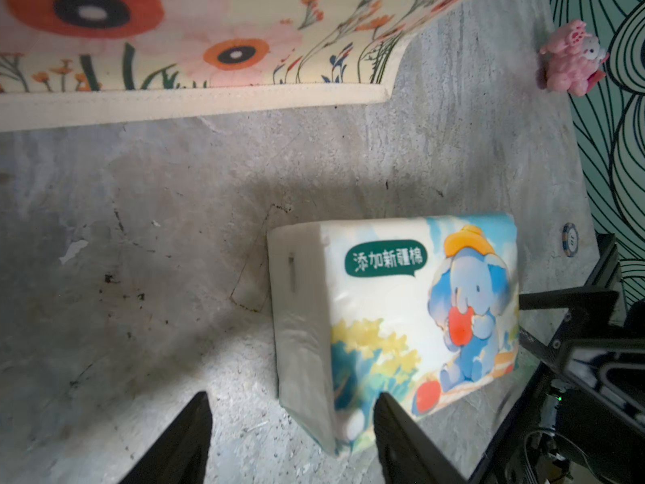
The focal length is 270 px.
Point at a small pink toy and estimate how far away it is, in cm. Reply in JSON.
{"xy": [573, 73], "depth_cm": 29.1}
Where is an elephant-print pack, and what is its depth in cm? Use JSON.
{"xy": [395, 295], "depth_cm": 11.5}
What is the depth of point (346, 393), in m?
0.104
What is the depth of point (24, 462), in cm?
10.2
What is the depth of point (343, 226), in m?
0.110
